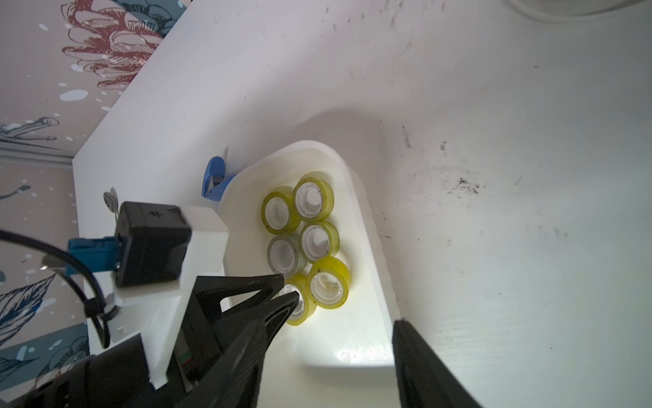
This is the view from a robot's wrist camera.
the yellow roll at (329, 276) forward separation from fingertips along the tool axis: 11.4 centimeters
depth reading for the blue clip at (216, 169): 33.2 centimeters
the blue clip at (216, 169) sideways correction: Left: 16.2 centimeters
